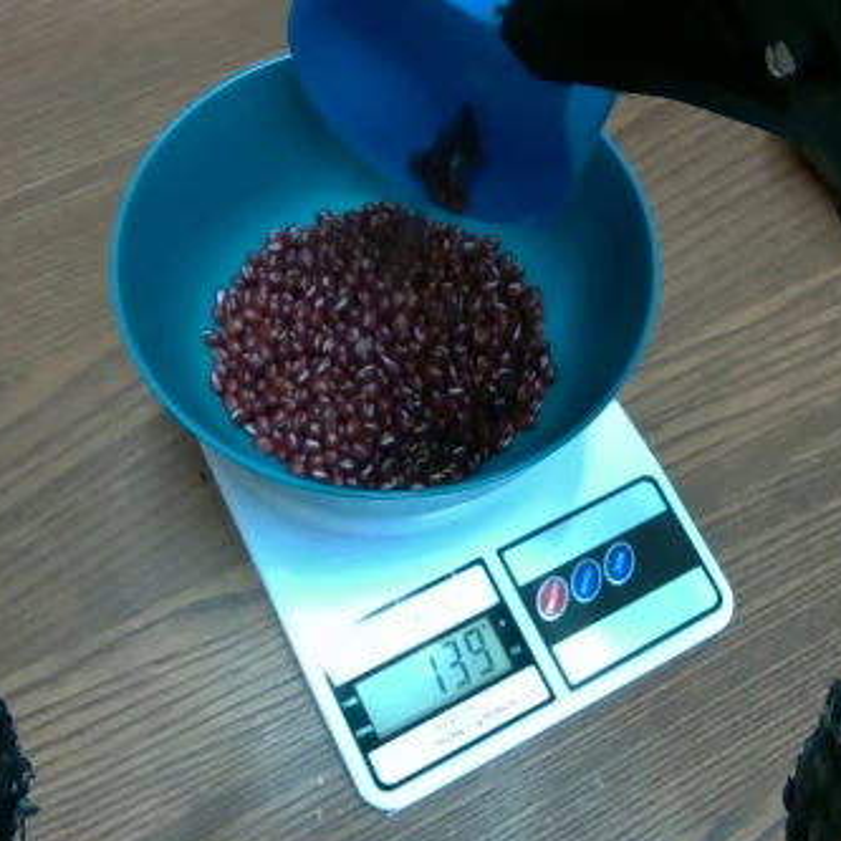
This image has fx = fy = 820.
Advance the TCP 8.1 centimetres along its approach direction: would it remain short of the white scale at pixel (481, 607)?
Yes.
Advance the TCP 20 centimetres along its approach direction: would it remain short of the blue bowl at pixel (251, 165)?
Yes.
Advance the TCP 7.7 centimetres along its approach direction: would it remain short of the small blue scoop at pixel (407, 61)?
Yes.
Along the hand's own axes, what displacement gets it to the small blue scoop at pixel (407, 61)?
Left: 0.4 centimetres, up: 7.1 centimetres and forward: 16.6 centimetres.
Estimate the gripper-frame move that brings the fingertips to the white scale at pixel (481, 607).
Right: 2.0 centimetres, down: 10.3 centimetres and forward: 16.7 centimetres.
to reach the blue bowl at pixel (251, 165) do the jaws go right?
No.
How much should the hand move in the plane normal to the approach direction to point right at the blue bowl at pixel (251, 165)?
Left: 6.2 centimetres and up: 3.7 centimetres.
